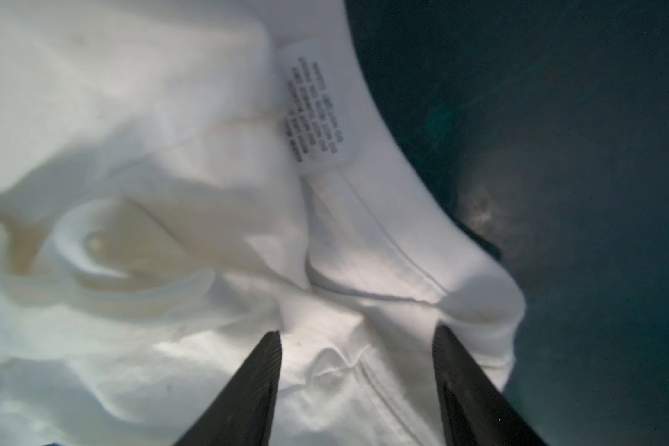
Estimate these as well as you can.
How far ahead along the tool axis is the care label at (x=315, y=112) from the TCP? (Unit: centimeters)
0.8
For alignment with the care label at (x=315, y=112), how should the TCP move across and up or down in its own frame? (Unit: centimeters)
0.7 left, 7.6 up
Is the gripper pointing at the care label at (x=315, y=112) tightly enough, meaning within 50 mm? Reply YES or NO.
NO
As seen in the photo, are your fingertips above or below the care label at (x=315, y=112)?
below
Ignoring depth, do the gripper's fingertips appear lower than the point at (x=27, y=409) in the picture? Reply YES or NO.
NO
